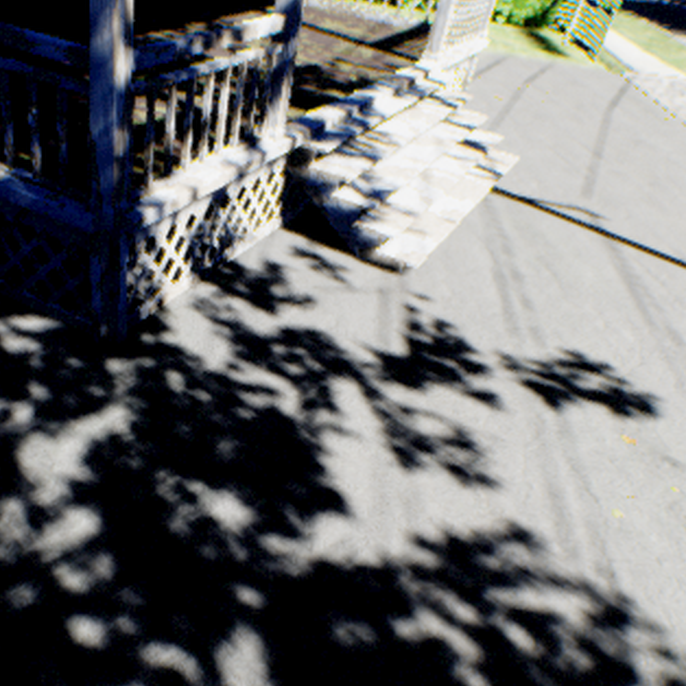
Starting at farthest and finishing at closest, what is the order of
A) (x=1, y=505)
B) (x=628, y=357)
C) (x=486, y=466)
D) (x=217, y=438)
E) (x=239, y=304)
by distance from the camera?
(x=628, y=357), (x=239, y=304), (x=486, y=466), (x=217, y=438), (x=1, y=505)

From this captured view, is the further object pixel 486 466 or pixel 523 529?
pixel 486 466

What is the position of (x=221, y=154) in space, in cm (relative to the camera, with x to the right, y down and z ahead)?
(-108, -161, 631)

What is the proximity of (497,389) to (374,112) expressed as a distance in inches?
162

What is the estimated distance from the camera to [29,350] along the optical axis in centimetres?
524

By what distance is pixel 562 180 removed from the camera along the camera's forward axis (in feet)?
37.4

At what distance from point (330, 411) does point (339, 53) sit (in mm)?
7331

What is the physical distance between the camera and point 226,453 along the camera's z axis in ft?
15.6

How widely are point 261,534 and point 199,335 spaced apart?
7.45 ft

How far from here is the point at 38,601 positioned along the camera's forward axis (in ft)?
11.1

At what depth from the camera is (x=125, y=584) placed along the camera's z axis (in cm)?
362

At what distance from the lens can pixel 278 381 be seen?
563cm

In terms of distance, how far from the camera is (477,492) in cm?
501

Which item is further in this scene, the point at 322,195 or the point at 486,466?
the point at 322,195

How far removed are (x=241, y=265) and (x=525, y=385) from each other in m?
2.92

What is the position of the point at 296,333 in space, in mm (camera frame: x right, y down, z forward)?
(-436, -72, 6304)

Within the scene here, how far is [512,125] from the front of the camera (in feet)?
44.4

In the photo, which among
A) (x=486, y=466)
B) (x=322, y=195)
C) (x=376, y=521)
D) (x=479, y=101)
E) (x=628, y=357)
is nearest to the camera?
(x=376, y=521)

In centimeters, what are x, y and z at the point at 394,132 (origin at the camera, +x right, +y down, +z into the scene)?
(52, -242, 905)

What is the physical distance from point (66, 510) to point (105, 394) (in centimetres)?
121

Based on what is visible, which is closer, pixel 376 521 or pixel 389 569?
pixel 389 569

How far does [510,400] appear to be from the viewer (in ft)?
20.0

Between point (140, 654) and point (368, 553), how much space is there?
5.13 feet
